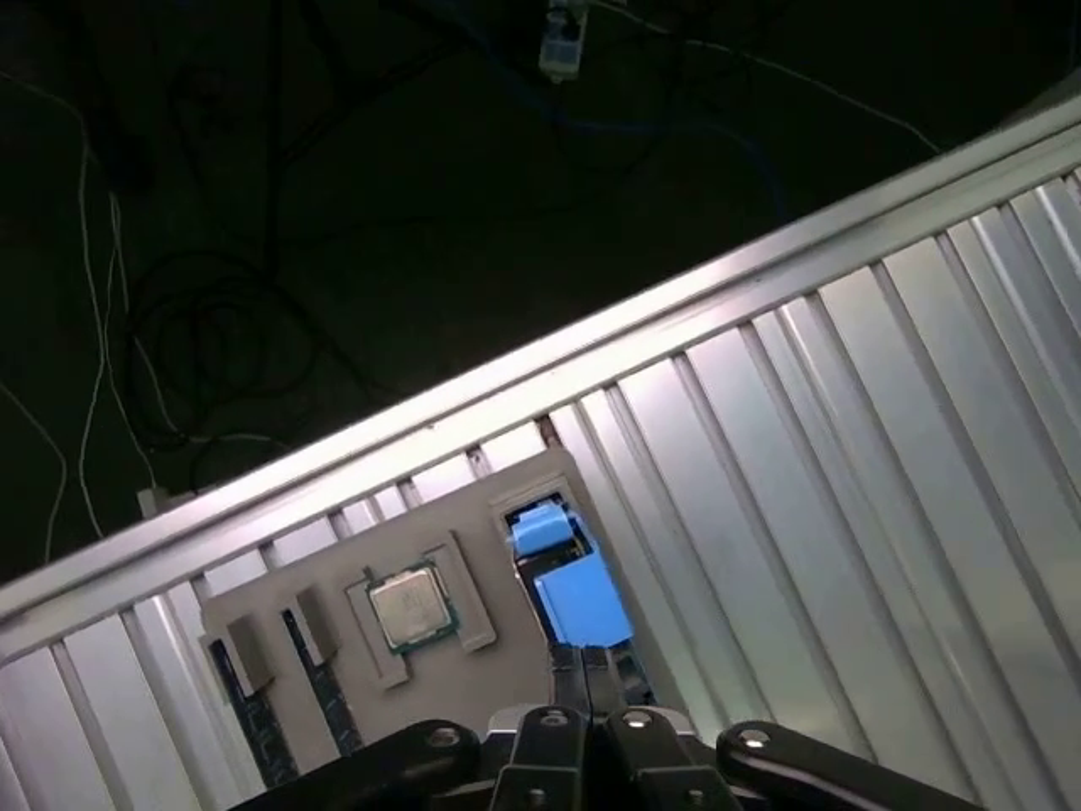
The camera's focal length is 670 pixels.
The distance from the camera to the square metal chip at pixel <414, 615> is 0.33 m.
The width across the square metal chip at pixel <414, 615> works out to 0.03 m.
